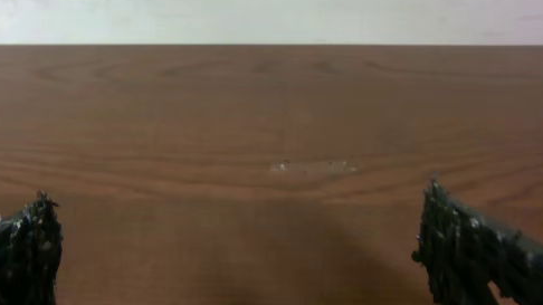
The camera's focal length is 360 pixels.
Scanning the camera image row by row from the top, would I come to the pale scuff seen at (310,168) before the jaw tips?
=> yes
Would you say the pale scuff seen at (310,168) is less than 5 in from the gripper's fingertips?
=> no
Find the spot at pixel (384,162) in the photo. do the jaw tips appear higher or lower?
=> lower
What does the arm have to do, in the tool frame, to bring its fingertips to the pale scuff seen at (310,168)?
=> right by 2.8 in, down by 5.1 in and forward by 8.6 in
